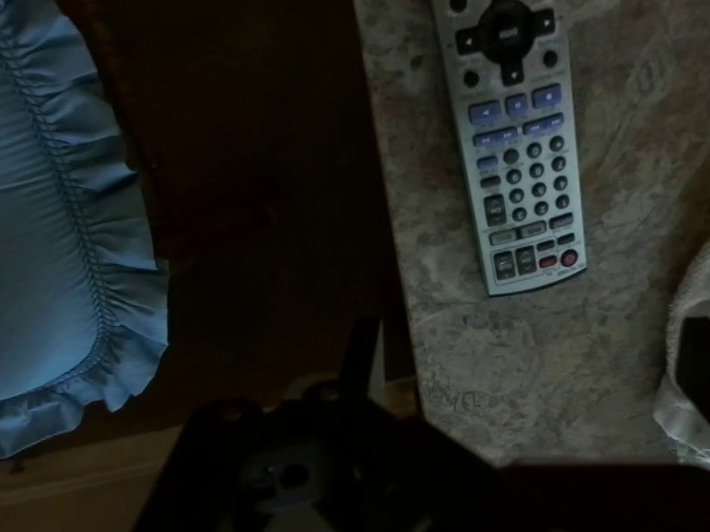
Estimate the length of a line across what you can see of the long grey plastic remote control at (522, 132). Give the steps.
Actual span ≈ 5.0 cm
Opposite edges: (458, 144), (575, 123)
Span in the image = √((575 − 458)² + (144 − 123)²) = 119 px
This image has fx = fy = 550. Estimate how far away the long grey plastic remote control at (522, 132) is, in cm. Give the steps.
Depth = focal length × actual span ÷ span in the image = 550 × 5.0 ÷ 119 = 23.1 cm
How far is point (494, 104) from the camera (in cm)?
21.6
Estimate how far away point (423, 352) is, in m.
0.284
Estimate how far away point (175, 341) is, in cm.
84.9
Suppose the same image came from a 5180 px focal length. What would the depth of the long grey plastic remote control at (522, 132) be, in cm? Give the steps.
Depth = focal length × actual span ÷ span in the image = 5180 × 5.0 ÷ 119 = 217.6 cm
